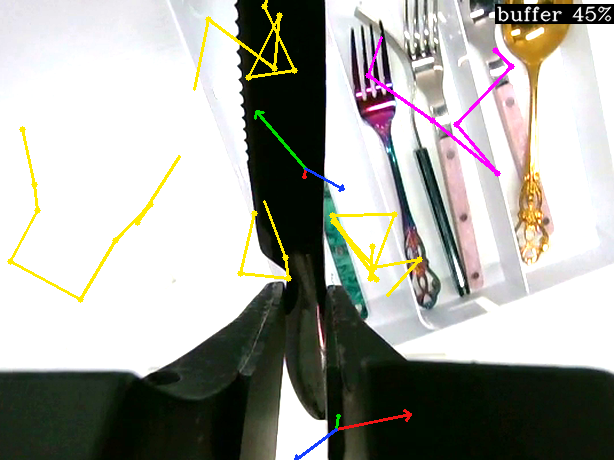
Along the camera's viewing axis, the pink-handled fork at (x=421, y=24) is 290 mm out.
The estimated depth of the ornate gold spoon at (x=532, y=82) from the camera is 306 mm.
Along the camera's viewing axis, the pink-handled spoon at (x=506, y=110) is 303 mm out.
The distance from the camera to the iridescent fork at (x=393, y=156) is 307 mm.
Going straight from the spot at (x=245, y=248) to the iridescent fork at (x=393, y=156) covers 122 mm.
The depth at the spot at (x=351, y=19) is 292 mm.
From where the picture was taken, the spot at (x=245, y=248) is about 324 mm away.
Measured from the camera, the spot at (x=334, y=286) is 140 mm away.
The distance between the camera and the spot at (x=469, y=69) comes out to 289 mm.
